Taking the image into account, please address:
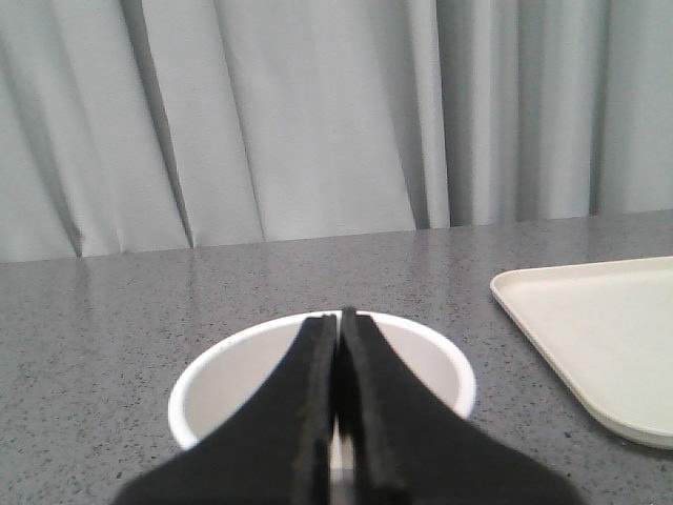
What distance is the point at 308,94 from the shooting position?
1.967 feet

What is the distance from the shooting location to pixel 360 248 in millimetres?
577

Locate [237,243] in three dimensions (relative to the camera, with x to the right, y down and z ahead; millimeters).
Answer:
(-124, 18, 638)

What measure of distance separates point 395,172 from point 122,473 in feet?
1.470

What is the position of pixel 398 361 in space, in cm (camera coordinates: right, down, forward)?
(1.1, 2.3, 9.1)

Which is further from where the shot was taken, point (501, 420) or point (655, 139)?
point (655, 139)

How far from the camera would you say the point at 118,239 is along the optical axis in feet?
2.092

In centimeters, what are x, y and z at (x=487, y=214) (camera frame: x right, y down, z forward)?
(18.7, -1.9, 64.5)

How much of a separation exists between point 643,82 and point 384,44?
0.310 meters

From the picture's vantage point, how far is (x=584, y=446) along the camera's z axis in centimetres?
24.7

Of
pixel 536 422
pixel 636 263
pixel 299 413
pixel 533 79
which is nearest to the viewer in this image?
pixel 299 413

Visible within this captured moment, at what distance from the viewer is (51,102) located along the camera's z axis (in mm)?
598

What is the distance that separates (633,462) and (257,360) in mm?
176

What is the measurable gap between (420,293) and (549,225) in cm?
24.4

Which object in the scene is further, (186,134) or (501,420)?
(186,134)

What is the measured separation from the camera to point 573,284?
1.393 ft

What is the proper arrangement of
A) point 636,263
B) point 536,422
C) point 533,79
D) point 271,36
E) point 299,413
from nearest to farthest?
point 299,413
point 536,422
point 636,263
point 271,36
point 533,79

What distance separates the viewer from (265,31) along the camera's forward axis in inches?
23.08

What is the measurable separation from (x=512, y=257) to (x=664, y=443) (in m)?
0.287

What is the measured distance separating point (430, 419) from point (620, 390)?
10.37 inches

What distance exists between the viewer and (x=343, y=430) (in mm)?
98

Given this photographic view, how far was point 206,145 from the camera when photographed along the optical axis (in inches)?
23.49

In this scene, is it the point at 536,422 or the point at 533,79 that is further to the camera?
the point at 533,79
